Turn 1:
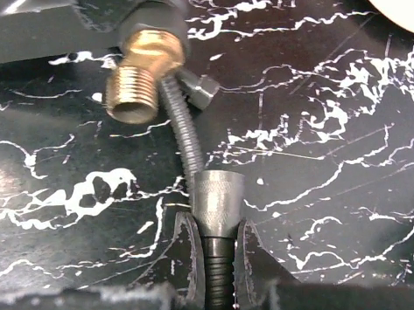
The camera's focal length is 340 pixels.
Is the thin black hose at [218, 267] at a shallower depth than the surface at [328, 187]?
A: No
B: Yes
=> B: Yes
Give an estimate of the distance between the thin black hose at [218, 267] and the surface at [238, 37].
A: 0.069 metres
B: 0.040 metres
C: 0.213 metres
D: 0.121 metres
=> C: 0.213 metres
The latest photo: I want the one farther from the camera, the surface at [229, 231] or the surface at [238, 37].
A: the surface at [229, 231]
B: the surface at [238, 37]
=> B: the surface at [238, 37]
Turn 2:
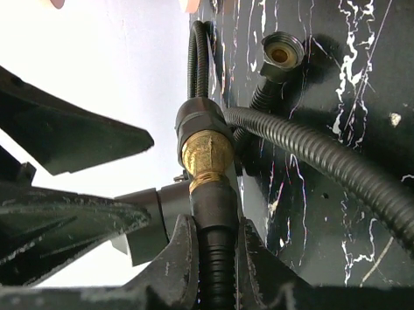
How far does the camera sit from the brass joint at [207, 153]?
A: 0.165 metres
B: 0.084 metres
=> A: 0.165 metres
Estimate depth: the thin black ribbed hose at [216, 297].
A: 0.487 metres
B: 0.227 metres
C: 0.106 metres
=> C: 0.106 metres
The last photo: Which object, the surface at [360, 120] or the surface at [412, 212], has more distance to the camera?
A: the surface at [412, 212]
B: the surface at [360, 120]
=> B: the surface at [360, 120]
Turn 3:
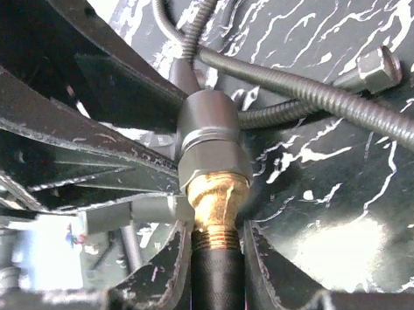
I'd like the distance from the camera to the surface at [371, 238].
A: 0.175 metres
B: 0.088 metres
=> A: 0.175 metres
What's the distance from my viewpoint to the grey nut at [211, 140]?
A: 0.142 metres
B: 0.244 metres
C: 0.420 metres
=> A: 0.142 metres
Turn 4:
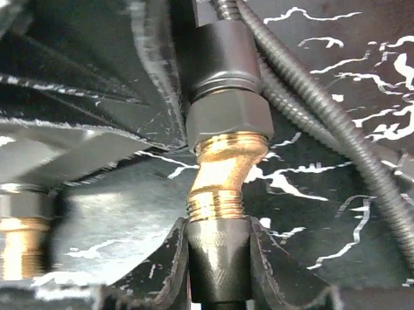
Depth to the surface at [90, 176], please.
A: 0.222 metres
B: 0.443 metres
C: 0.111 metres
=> A: 0.222 metres
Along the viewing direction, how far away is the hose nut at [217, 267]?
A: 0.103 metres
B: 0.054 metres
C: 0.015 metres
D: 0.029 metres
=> A: 0.103 metres
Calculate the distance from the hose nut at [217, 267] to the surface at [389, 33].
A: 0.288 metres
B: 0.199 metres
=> B: 0.199 metres
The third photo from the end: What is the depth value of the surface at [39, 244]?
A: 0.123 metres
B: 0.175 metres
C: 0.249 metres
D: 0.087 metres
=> B: 0.175 metres
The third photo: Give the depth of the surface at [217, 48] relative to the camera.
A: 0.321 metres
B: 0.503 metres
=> A: 0.321 metres
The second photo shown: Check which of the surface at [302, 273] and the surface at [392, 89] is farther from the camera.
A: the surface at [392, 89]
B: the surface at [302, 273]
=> B: the surface at [302, 273]
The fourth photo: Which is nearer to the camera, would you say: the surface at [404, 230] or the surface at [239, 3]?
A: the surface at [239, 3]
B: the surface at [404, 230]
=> B: the surface at [404, 230]
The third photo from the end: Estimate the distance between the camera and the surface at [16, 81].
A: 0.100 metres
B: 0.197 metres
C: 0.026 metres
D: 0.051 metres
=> B: 0.197 metres
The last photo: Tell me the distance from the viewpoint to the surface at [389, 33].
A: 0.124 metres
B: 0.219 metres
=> B: 0.219 metres
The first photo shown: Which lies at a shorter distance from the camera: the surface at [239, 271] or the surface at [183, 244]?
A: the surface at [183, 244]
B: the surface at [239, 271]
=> B: the surface at [239, 271]
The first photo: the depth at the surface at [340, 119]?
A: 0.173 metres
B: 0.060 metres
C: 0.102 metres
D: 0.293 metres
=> D: 0.293 metres
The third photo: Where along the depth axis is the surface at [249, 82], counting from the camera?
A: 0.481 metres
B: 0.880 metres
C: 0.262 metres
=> C: 0.262 metres
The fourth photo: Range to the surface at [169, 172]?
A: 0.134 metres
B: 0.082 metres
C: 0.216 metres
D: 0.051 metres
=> C: 0.216 metres
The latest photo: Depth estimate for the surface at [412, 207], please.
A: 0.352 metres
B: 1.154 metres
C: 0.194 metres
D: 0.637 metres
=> C: 0.194 metres
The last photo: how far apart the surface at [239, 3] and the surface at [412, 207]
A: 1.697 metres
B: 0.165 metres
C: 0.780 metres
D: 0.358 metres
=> B: 0.165 metres
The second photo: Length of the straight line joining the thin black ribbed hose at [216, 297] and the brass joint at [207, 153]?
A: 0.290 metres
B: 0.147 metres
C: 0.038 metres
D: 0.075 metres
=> D: 0.075 metres
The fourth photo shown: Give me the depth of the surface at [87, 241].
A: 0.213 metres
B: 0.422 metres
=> A: 0.213 metres
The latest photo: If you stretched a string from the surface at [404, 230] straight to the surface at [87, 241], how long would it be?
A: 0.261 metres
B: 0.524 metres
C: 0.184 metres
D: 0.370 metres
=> C: 0.184 metres
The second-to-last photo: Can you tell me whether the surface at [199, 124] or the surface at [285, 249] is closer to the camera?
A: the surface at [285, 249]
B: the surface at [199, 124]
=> B: the surface at [199, 124]
